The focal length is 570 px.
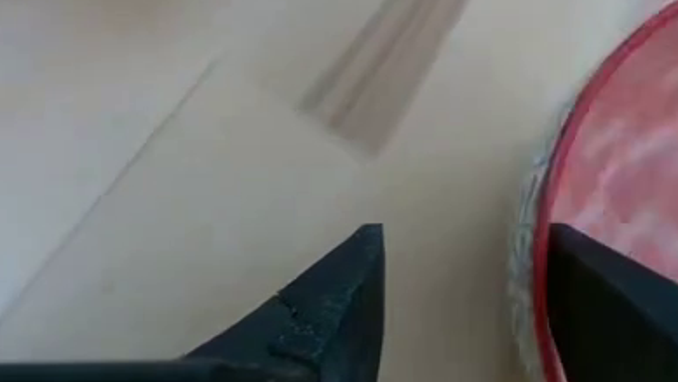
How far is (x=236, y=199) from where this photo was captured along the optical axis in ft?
0.44

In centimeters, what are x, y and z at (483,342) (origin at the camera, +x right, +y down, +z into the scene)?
(3.8, 3.9, 14.6)

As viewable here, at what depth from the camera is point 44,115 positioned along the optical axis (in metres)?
0.13

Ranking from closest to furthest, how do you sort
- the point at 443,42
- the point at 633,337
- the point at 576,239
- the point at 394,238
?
1. the point at 633,337
2. the point at 576,239
3. the point at 394,238
4. the point at 443,42

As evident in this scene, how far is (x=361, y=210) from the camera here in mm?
145

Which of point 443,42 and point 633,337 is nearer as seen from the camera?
point 633,337

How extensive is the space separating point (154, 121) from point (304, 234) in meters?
0.04

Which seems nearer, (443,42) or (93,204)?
(93,204)

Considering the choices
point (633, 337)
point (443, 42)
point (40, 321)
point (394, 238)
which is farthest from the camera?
point (443, 42)

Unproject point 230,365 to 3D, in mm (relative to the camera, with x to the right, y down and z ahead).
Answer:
(-7, 11, 39)

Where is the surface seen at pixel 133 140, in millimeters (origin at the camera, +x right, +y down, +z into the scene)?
(-45, -11, 132)

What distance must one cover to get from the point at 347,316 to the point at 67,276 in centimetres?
7.4

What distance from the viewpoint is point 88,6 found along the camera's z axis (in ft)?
0.45

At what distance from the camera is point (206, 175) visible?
13.5cm

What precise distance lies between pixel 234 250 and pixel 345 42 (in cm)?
6.4

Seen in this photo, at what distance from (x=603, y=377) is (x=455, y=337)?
0.226ft

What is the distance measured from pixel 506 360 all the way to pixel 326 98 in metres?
0.08

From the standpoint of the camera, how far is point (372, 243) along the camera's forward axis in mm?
96

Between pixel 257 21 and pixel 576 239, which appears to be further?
pixel 257 21

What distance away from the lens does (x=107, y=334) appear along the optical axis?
0.396 ft

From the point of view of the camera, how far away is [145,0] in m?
0.14

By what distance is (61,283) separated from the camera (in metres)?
0.12

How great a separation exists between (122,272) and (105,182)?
0.78 inches
